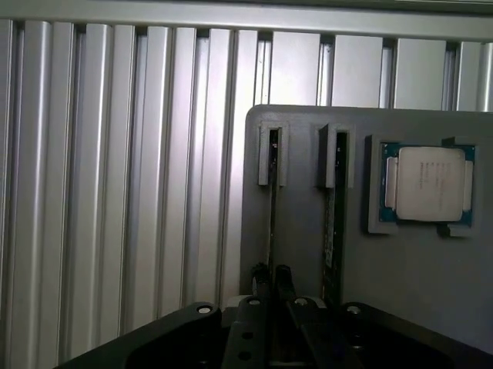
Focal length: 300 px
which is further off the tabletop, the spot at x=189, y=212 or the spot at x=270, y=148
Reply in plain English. It's the spot at x=270, y=148.
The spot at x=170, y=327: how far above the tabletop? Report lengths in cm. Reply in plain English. It's 10.6cm up.
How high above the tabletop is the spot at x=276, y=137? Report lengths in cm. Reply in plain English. Its height is 2.6cm.
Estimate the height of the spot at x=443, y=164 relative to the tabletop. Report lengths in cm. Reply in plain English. Its height is 2.2cm.
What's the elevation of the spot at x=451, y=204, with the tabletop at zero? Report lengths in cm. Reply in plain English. Its height is 2.1cm.
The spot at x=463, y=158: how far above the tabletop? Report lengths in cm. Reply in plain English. Its height is 2.1cm.
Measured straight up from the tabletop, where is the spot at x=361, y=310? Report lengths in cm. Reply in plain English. Its height is 9.3cm.
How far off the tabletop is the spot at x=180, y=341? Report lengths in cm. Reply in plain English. Its height is 10.5cm.
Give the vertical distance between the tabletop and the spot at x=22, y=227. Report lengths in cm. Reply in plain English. It's 0.0cm up.
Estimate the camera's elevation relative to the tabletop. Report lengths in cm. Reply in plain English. The camera is at 19.4cm.
